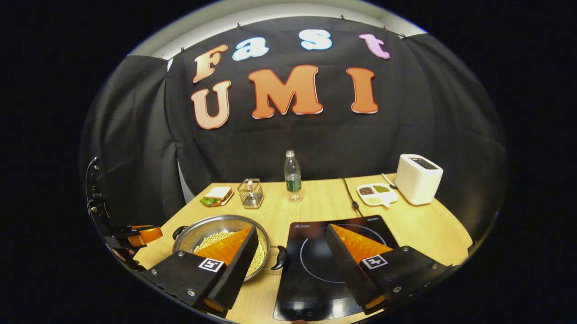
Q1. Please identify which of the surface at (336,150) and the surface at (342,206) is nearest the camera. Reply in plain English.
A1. It's the surface at (342,206).

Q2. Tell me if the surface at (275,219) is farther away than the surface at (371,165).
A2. No.

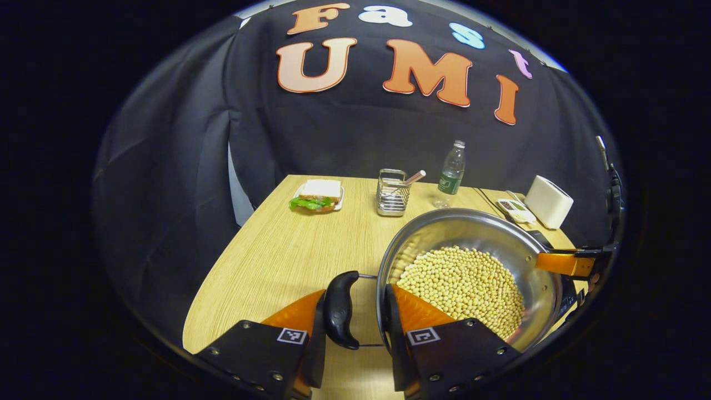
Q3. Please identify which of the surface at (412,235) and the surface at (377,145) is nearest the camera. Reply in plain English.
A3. It's the surface at (412,235).

